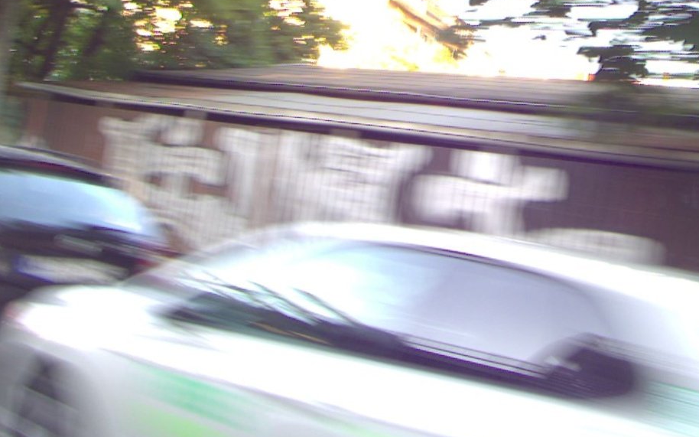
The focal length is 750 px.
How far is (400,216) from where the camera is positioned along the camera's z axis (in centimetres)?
774

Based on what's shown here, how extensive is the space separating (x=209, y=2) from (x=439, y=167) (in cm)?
517

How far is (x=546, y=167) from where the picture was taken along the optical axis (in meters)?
6.82

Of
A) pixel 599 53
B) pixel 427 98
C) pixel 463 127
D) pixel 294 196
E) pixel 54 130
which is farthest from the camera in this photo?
pixel 54 130

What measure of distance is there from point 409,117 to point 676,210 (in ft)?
11.0

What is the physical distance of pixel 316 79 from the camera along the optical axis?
12622 millimetres

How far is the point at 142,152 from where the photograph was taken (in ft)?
34.0

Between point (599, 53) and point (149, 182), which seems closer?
point (599, 53)

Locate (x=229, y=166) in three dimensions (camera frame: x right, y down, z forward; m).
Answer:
(-1.42, -0.61, 9.37)

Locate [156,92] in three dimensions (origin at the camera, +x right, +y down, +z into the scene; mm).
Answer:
(-2761, -1761, 11405)

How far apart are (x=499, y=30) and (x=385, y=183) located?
8.70 ft

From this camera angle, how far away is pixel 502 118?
8.51m

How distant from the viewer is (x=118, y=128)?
420 inches

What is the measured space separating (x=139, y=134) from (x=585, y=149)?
21.1 feet

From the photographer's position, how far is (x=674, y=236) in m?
6.04

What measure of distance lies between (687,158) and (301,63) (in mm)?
12271

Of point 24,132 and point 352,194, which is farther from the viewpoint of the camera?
point 24,132

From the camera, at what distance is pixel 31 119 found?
12.0 meters

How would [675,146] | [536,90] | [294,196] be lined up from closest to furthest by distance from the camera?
[675,146]
[294,196]
[536,90]

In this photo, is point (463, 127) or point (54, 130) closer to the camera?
point (463, 127)

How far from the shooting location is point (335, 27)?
18499 millimetres

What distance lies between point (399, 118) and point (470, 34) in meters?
3.10

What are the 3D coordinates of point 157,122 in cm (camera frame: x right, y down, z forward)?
(-246, -121, 1022)
